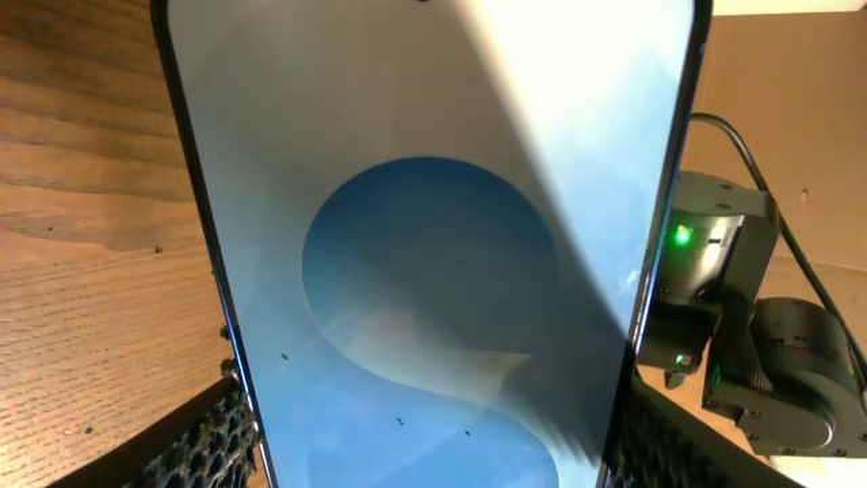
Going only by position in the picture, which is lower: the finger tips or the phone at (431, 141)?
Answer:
the finger tips
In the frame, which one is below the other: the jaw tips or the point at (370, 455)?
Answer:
the point at (370, 455)
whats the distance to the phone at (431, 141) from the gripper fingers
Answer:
approximately 5.7 centimetres
